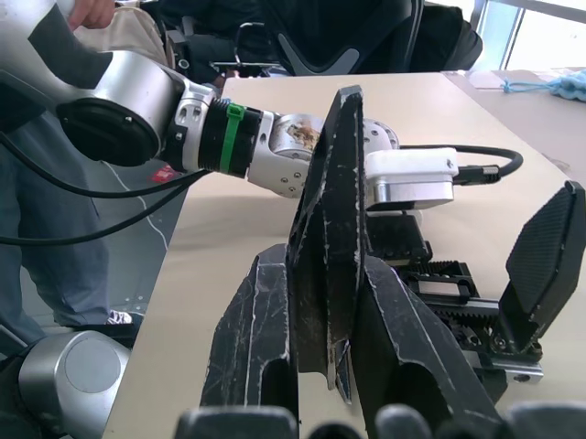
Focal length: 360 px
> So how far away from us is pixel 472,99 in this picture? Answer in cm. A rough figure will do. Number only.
55
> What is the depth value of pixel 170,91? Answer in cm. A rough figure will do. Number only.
26
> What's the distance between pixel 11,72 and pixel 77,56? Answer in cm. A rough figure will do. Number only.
4
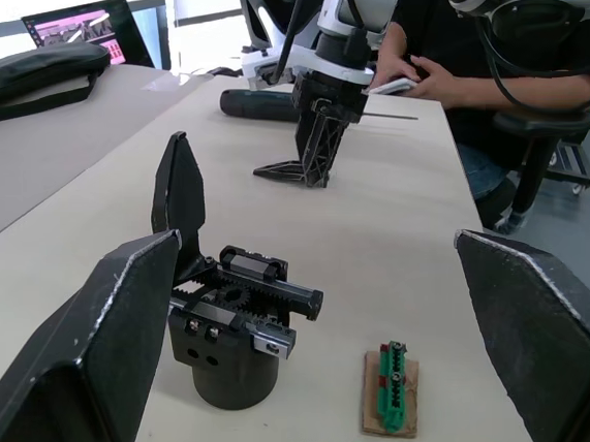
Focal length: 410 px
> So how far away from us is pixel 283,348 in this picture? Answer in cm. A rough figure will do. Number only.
17
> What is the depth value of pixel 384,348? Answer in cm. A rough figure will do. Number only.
24
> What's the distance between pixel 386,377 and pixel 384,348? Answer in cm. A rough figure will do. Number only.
2
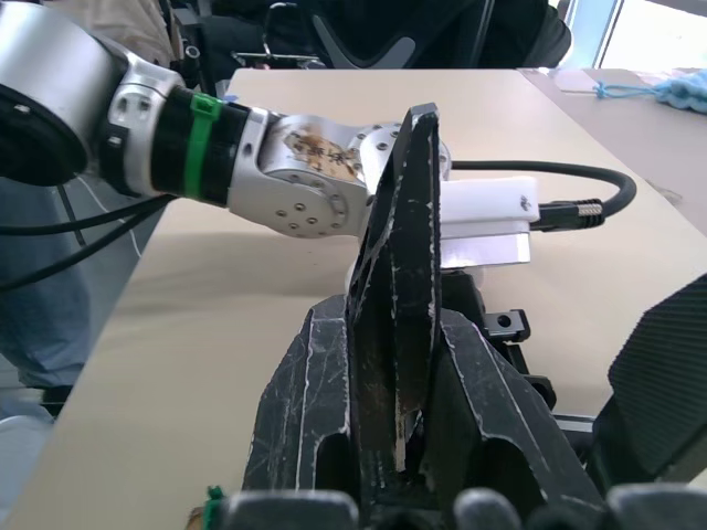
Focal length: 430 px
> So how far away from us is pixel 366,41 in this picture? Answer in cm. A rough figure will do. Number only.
90
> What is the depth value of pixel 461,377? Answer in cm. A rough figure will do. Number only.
7
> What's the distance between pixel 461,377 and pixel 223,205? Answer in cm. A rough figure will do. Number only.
20
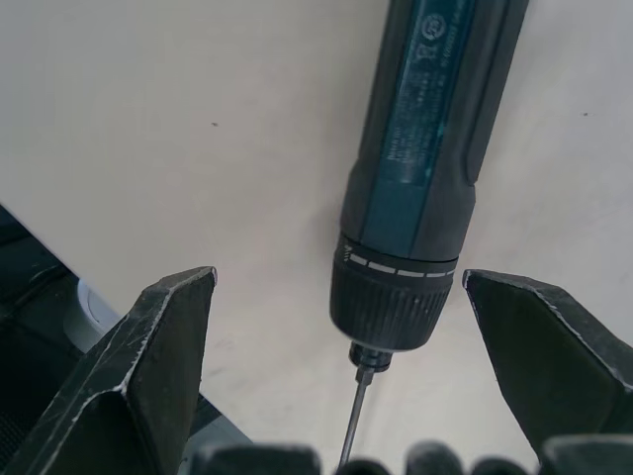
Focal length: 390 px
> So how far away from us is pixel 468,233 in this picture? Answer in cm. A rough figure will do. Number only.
13
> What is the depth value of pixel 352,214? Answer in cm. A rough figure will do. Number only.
12
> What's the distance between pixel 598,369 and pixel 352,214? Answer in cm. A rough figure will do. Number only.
7
